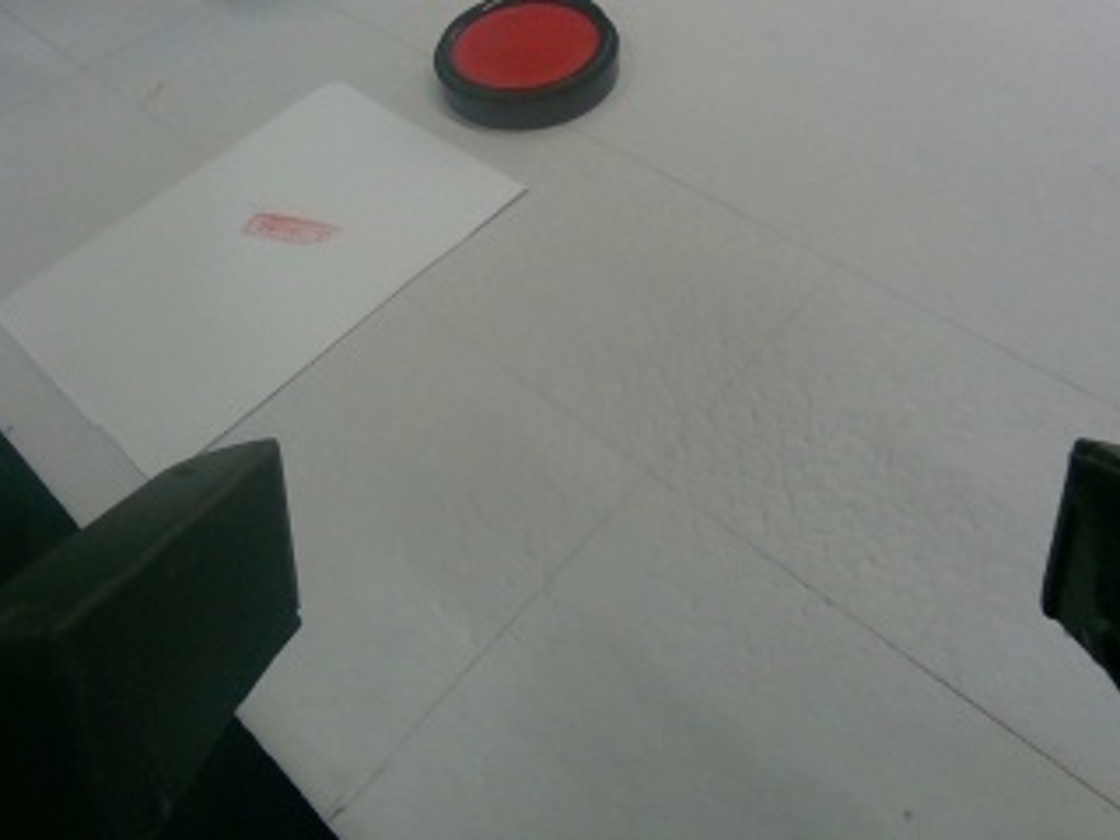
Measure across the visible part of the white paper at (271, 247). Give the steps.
Physical size ≈ 14.5 cm
Edges: (71, 398), (424, 133)
Size in the image = √((424 − 71)² + (398 − 133)²) = 441 px
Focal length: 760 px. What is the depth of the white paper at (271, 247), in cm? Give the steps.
Depth = focal length × physical size ÷ size in the image = 760 × 14.5 ÷ 441 = 25.0 cm
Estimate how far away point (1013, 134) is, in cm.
25.8
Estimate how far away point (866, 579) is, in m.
0.181
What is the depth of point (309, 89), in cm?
29.7
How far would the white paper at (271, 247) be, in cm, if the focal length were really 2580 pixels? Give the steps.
Depth = focal length × physical size ÷ size in the image = 2580 × 14.5 ÷ 441 = 84.8 cm
